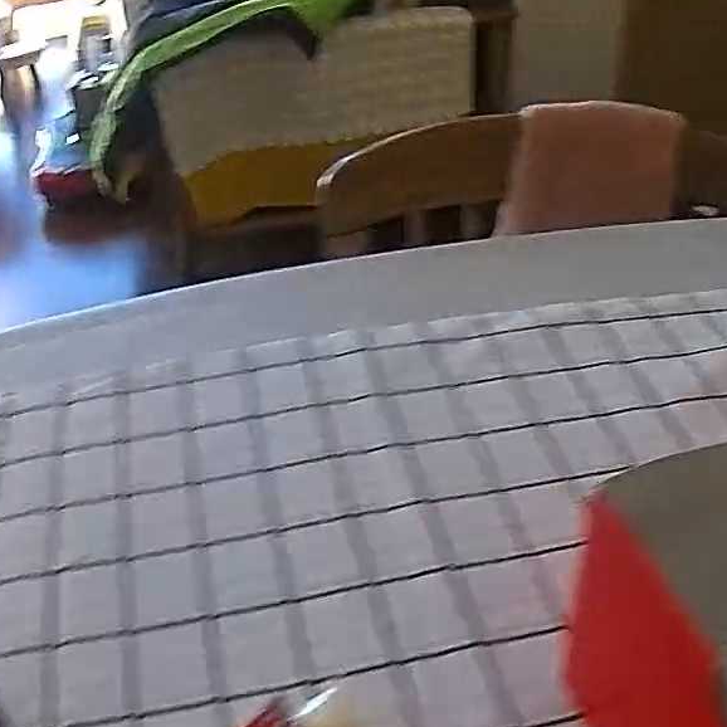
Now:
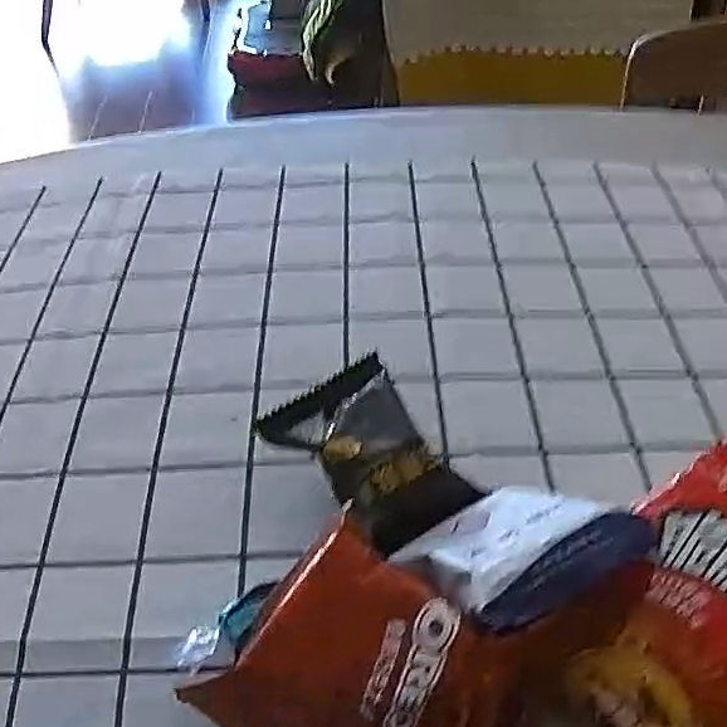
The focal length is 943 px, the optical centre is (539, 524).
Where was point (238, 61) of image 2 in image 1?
[45, 181]
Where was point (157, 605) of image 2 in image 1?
out of view
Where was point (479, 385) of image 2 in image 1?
[88, 647]
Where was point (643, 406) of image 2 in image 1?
[235, 649]
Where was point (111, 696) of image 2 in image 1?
out of view
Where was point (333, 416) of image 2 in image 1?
out of view
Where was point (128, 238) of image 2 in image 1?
out of view
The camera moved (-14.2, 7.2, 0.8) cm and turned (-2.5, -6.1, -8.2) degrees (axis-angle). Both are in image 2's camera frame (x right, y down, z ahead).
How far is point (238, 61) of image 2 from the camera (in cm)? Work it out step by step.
In image 1: (45, 181)
Lens distortion: too large to triangulate
Depth by eye ≈ 237.6 cm
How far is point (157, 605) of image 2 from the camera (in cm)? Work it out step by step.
In image 1: out of view, so can't triangulate
Depth by eye ≈ 30.6 cm
